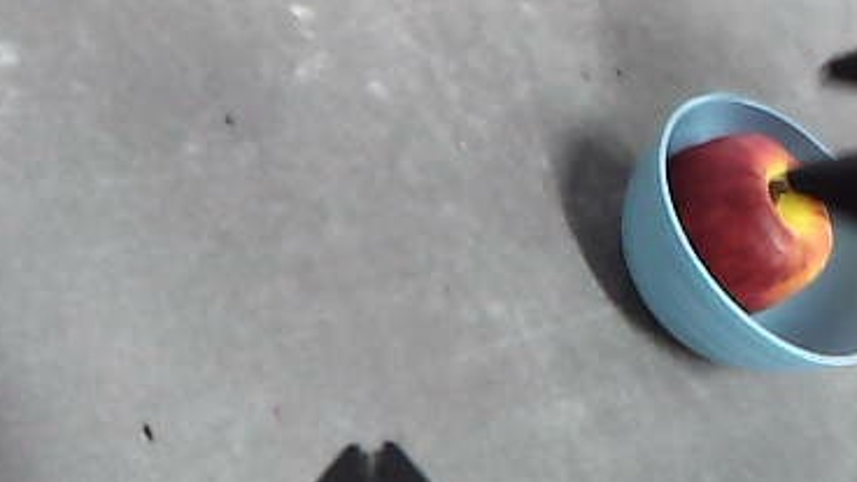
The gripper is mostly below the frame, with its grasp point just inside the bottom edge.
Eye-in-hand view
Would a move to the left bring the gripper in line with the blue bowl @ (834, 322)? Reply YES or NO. NO
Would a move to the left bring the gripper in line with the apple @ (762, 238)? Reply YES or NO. NO
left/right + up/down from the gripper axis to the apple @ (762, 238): 150 millimeters right, 81 millimeters down
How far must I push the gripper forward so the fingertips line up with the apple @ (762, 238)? 279 millimeters
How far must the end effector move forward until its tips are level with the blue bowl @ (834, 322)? 298 millimeters
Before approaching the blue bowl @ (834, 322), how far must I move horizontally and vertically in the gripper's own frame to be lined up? 193 millimeters right, 127 millimeters down
